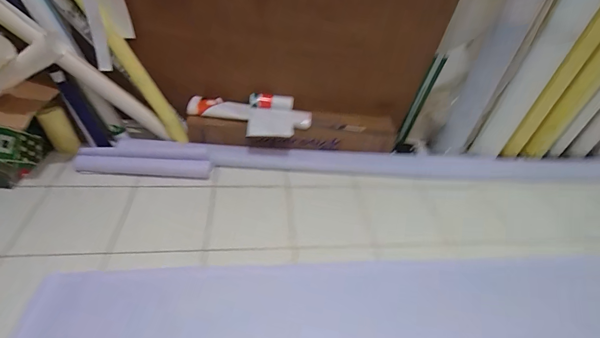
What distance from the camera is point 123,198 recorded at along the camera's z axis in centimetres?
121.2

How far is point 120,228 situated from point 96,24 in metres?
0.746

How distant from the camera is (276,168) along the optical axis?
137.8 centimetres

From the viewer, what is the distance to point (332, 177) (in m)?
1.376

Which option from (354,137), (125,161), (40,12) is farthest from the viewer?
(354,137)

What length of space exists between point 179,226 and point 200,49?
76.1 centimetres

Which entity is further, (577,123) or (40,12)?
(577,123)

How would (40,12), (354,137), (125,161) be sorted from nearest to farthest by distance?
1. (40,12)
2. (125,161)
3. (354,137)

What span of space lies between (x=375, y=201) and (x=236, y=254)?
24.78 inches

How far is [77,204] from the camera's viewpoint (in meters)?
1.158

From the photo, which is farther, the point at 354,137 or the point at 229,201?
the point at 354,137

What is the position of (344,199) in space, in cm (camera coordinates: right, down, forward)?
(19.3, 13.3, 132.3)

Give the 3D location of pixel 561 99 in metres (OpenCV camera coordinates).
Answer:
(1.247, -0.332, 1.461)

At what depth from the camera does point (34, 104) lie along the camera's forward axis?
1.045 m

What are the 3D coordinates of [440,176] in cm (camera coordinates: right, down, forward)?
(67.1, 3.5, 146.8)

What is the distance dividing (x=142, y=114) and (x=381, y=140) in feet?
3.562

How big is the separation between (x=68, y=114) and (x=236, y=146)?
26.01 inches

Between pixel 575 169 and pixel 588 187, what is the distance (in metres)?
0.132

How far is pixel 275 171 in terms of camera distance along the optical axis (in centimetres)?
136.7

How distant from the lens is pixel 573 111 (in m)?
1.507

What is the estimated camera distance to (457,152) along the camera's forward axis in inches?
60.43

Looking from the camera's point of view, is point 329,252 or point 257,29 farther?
point 257,29

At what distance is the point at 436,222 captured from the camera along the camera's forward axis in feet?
4.186
